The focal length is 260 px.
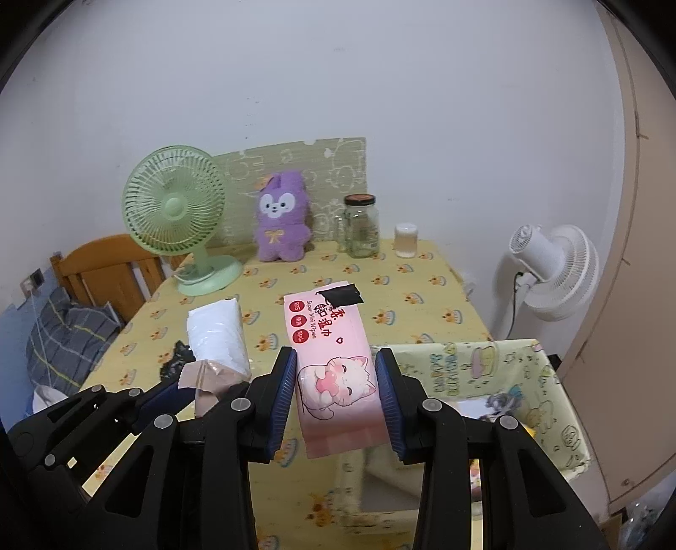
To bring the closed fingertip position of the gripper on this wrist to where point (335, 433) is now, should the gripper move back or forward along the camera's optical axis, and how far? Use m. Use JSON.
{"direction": "back", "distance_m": 0.026}

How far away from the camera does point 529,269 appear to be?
0.552 meters

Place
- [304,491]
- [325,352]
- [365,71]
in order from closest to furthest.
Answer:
[325,352]
[304,491]
[365,71]

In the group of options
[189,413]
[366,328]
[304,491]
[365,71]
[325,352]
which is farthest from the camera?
[365,71]

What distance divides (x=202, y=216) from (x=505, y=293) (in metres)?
0.928

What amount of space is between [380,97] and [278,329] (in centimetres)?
57.3

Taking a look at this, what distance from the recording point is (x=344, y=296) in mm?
143

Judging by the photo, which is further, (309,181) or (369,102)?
(309,181)

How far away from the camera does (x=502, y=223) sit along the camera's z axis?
65.0 cm

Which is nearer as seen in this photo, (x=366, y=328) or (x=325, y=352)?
(x=325, y=352)

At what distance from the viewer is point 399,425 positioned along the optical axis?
0.072 meters

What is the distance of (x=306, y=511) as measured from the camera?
177 millimetres

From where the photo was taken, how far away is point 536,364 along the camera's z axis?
0.633ft

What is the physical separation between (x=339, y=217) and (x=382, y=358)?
0.607 meters

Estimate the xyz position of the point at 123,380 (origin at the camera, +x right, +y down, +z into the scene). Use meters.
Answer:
(-0.353, 0.151, 0.305)

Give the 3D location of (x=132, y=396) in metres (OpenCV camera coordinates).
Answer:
(-0.097, 0.051, 0.088)

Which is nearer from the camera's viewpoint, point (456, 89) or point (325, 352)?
point (325, 352)

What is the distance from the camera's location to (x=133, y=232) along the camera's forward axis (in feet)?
1.223

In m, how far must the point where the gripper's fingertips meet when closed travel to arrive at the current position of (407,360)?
0.120

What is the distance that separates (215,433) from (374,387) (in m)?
0.070

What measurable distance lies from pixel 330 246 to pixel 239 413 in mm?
625

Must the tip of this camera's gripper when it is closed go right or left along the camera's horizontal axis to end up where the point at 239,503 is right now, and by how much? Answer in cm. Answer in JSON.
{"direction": "left", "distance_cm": 2.3}

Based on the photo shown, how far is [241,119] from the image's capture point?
1.732ft

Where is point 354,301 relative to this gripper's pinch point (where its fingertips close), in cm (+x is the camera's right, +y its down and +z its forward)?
(0.9, -3.0, 1.0)

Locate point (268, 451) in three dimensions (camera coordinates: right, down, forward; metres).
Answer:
(-0.020, 0.048, 0.065)

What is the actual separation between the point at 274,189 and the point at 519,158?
0.689 metres

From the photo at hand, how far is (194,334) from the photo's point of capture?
133 millimetres
